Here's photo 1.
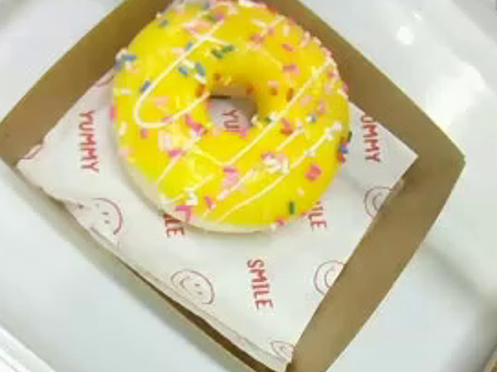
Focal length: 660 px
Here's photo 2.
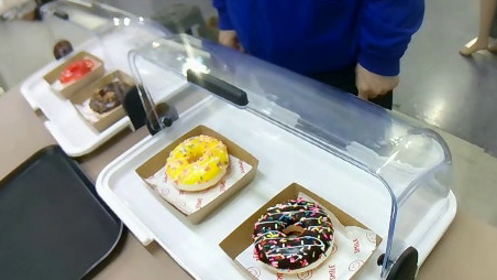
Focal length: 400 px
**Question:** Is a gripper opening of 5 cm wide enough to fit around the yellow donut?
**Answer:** No.

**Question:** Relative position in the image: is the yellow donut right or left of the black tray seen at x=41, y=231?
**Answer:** Right.

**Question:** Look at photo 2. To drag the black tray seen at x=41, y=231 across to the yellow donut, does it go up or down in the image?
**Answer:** Up.

